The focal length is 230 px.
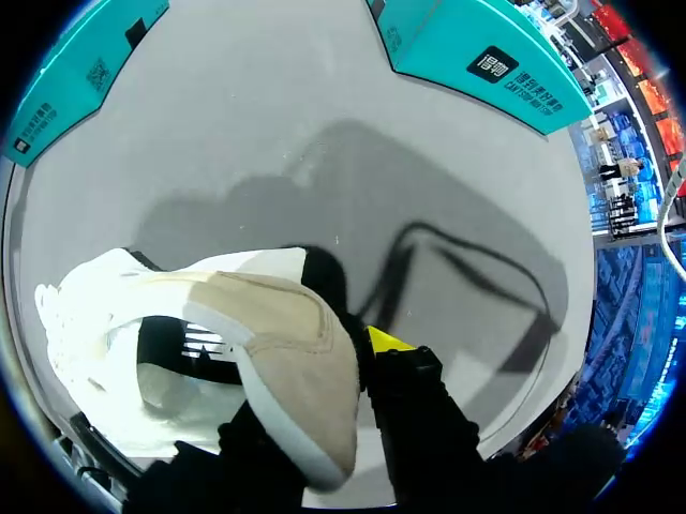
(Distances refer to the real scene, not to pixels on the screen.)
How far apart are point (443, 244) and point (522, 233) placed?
145 millimetres

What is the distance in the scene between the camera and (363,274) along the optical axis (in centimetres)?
18.0

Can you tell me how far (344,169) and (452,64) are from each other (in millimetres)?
192

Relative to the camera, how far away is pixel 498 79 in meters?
0.182

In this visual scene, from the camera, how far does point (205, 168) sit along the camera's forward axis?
155mm

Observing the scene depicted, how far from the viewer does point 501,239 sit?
222 millimetres

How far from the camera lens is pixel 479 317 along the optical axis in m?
0.207

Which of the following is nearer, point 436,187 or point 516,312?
point 436,187

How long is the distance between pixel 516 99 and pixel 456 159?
17.8 cm

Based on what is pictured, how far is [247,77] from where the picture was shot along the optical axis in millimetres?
167

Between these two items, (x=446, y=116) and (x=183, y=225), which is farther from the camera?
(x=446, y=116)

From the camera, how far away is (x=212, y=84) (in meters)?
0.158

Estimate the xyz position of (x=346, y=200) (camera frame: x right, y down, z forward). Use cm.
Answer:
(-0.1, -3.7, 18.1)

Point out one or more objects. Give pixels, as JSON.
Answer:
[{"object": "heel collar", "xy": [312, 354]}]

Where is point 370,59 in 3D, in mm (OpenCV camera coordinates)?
(27, -222, 201)

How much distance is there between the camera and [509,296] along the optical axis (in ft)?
0.725

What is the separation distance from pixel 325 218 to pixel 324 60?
0.184m
